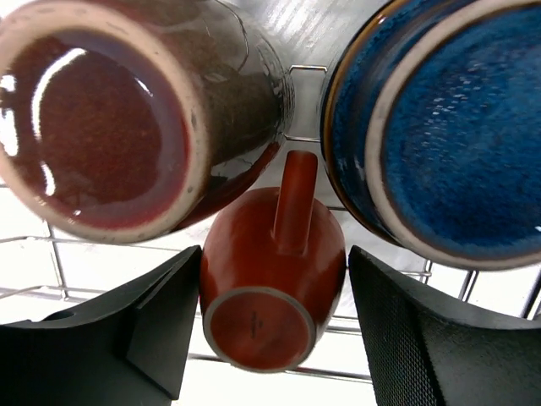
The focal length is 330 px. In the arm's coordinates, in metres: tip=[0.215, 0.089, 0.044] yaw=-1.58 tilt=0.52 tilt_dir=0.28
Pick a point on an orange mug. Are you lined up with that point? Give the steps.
Orange mug: at (270, 293)
Where the gripper would land: (274, 248)
Error right in the image ≈ 0.007 m
Error up in the image ≈ 0.009 m (measured in the arm's xy plane; from this camera angle, the point appears below the landing spot)
Image right, in the arm's axes = (cos(yaw), sin(yaw)) = (cos(-1.58), sin(-1.58)) = (-0.009, -1.000)
Image up, in the arm's axes = (-sin(yaw), cos(yaw)) = (1.000, -0.009)
Move = error right × image right + error up × image up = 0.007 × (-0.009, -1.000) + 0.009 × (1.000, -0.009) = (0.009, -0.007) m
Target = tip + move = (0.215, 0.089) + (0.009, -0.007) = (0.224, 0.082) m
Length of the move = √(0.009² + (-0.007)²) = 0.011 m
Lined up (within 0.02 m)? 0.011 < 0.02, so yes
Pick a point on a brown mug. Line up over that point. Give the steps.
Brown mug: at (127, 118)
Where the gripper would land: (274, 248)
Error right in the image ≈ -0.012 m
Error up in the image ≈ 0.066 m
Image right, in the arm's axes = (cos(yaw), sin(yaw)) = (cos(-1.58), sin(-1.58)) = (-0.009, -1.000)
Image up, in the arm's axes = (-sin(yaw), cos(yaw)) = (1.000, -0.009)
Move = error right × image right + error up × image up = -0.012 × (-0.009, -1.000) + 0.066 × (1.000, -0.009) = (0.066, 0.011) m
Target = tip + move = (0.215, 0.089) + (0.066, 0.011) = (0.281, 0.100) m
Length of the move = √(0.066² + 0.011²) = 0.067 m
Lined up before moving (within 0.02 m)? 0.067 ≥ 0.02, so no
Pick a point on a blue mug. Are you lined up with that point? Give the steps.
Blue mug: at (448, 127)
Where the gripper would land: (274, 248)
Error right in the image ≈ 0.042 m
Error up in the image ≈ 0.064 m
Image right, in the arm's axes = (cos(yaw), sin(yaw)) = (cos(-1.58), sin(-1.58)) = (-0.009, -1.000)
Image up, in the arm's axes = (-sin(yaw), cos(yaw)) = (1.000, -0.009)
Move = error right × image right + error up × image up = 0.042 × (-0.009, -1.000) + 0.064 × (1.000, -0.009) = (0.064, -0.043) m
Target = tip + move = (0.215, 0.089) + (0.064, -0.043) = (0.279, 0.046) m
Length of the move = √(0.064² + (-0.043)²) = 0.077 m
Lined up (within 0.02 m)? 0.077 ≥ 0.02, so no
